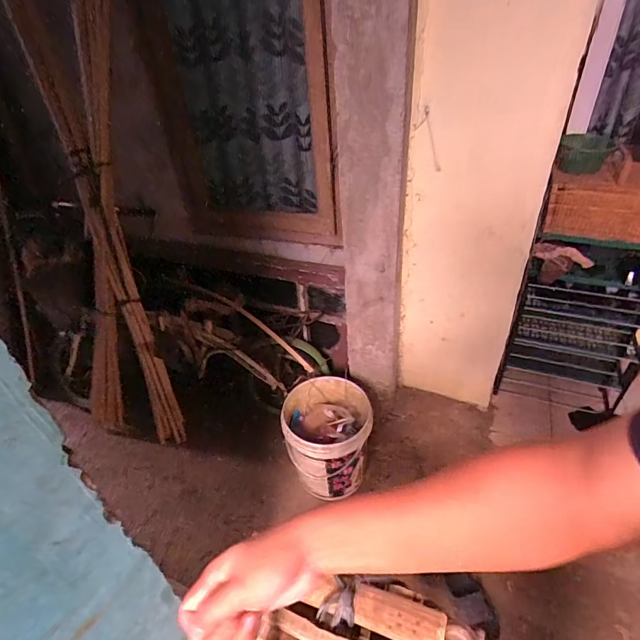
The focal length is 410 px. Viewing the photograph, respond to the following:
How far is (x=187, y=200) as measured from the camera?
1650 mm

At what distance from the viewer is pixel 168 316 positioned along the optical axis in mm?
1648

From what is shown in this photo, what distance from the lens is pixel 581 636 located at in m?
1.16

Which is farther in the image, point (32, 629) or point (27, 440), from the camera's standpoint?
point (32, 629)

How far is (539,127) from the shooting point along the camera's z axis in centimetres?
119.7

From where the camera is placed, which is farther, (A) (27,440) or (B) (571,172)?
(B) (571,172)

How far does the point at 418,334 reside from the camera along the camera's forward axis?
1.68m

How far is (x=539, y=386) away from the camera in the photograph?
1861 mm

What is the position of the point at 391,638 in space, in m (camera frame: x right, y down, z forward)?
(0.078, 0.346, 0.444)

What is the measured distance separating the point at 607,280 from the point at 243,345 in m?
1.51

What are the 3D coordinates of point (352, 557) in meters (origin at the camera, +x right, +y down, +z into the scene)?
(0.030, 0.220, 0.379)

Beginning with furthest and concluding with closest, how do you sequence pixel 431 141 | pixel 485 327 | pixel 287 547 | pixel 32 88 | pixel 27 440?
pixel 485 327 → pixel 32 88 → pixel 431 141 → pixel 27 440 → pixel 287 547

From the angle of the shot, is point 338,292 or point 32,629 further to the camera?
point 338,292

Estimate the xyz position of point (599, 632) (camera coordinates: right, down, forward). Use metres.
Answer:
(0.794, 0.888, 1.162)

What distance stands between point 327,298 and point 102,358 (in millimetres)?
1068

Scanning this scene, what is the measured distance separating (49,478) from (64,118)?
1.39 meters

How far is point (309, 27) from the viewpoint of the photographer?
1.05m

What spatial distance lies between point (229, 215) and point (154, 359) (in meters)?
0.67

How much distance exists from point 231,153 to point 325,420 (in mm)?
1053

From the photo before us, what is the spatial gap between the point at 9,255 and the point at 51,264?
0.16 metres

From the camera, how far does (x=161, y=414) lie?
179.8cm

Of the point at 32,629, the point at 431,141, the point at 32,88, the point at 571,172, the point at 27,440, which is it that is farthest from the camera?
the point at 571,172

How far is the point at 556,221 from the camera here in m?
1.51
